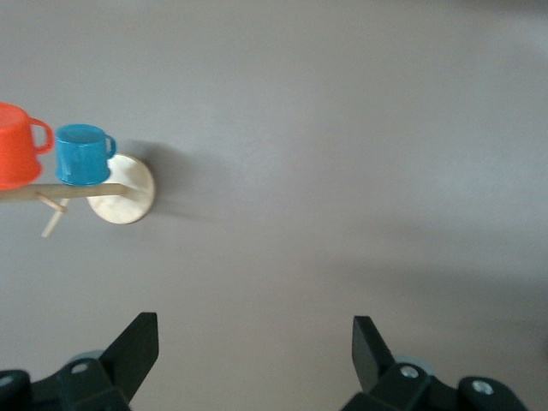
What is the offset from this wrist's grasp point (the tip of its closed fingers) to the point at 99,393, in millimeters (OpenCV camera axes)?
(-39, -11, -72)

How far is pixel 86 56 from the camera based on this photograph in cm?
61.3

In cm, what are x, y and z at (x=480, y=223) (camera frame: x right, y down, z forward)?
(35.1, 2.4, 56.7)

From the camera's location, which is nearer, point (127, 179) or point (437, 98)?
point (437, 98)

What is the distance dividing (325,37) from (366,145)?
0.650 ft

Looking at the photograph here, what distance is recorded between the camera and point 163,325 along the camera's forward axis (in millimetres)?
641

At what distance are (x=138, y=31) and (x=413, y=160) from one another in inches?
21.48

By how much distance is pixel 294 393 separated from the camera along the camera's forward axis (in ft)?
2.051

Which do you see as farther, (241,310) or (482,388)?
(241,310)

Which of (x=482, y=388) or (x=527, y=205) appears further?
(x=527, y=205)

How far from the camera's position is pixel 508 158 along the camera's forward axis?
0.555 meters

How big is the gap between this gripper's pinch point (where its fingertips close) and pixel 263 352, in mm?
506

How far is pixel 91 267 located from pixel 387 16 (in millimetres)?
711

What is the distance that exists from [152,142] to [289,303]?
391 millimetres

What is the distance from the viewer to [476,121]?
21.85 inches

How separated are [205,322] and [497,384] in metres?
0.591

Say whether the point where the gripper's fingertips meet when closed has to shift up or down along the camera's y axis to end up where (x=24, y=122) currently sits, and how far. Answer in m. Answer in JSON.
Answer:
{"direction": "up", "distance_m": 0.151}

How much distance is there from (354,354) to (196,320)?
21.24 inches

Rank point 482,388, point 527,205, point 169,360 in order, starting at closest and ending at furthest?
point 482,388 → point 527,205 → point 169,360

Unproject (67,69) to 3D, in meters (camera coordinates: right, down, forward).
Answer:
(-0.394, -0.262, 0.619)

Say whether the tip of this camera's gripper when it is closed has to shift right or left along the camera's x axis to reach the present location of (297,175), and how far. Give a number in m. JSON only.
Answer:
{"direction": "right", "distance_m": 0.047}

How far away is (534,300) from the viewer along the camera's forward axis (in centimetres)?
56.8

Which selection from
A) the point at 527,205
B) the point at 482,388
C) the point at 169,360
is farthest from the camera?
the point at 169,360

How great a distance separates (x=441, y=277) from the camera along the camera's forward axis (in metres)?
0.581

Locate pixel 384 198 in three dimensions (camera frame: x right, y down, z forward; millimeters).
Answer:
(188, -19, 580)

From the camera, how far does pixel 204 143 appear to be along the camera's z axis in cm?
60.4

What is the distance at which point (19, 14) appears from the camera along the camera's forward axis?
620 millimetres
